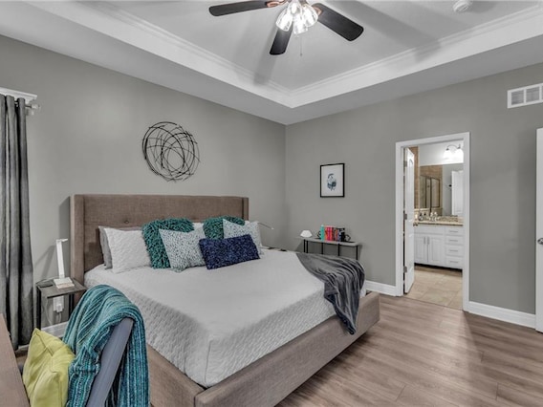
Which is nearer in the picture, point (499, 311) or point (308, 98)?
point (499, 311)

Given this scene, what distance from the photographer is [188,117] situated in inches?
152

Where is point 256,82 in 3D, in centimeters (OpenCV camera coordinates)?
(-20, -157, 387)

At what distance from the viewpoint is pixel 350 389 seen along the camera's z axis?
2.09 meters

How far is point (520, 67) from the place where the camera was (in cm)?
317

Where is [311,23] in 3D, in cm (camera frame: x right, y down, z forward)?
(28, -129, 215)

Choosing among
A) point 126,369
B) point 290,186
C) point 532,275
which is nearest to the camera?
point 126,369

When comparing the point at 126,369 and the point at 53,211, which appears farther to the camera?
the point at 53,211

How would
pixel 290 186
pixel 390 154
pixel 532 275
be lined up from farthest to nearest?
pixel 290 186 → pixel 390 154 → pixel 532 275

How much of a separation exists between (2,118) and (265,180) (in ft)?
10.9

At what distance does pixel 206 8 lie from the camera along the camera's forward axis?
2550 mm

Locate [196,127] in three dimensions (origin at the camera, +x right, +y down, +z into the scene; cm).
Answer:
(-100, -101, 395)

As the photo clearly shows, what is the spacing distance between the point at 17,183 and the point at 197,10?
211 cm

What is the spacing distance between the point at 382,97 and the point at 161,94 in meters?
2.87

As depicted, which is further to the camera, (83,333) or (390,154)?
(390,154)

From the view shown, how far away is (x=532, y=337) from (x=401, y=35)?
3164 millimetres

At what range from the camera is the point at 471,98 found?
3.49 m

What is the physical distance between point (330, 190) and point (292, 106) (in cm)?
142

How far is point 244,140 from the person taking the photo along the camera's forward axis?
15.1 feet

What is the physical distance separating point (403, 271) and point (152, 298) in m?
3.41

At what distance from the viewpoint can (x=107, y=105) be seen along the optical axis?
3127 mm

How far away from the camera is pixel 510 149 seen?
3.25 m

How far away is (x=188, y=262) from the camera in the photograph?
2784mm
